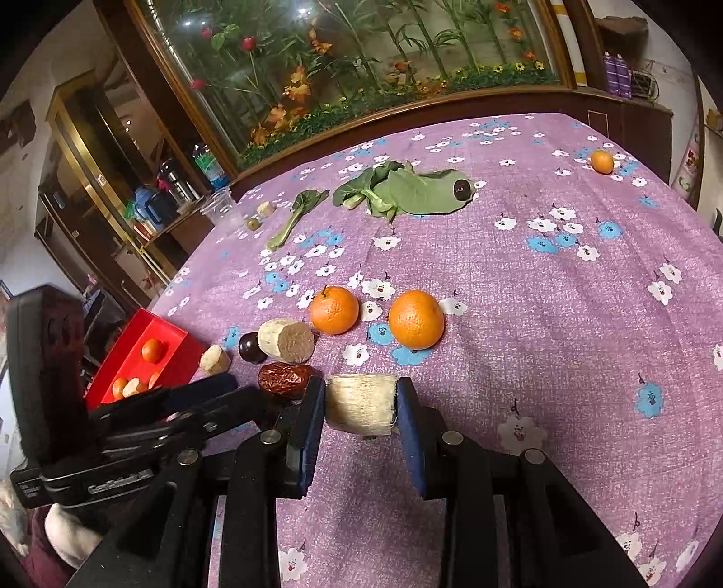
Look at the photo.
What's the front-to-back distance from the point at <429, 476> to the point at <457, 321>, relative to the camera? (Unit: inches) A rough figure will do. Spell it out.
Four inches.

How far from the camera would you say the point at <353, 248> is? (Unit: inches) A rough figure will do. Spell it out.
Eleven inches.

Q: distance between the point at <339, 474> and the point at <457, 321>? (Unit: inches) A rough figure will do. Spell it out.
Five inches.

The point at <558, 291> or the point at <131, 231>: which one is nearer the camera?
The point at <558, 291>.

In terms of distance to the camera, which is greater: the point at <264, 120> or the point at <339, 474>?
The point at <264, 120>.

